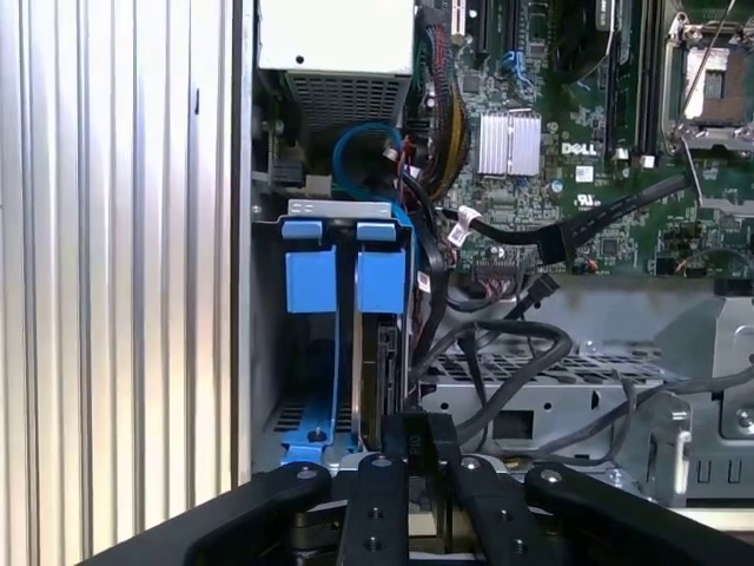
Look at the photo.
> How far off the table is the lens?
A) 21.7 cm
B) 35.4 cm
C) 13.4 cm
B
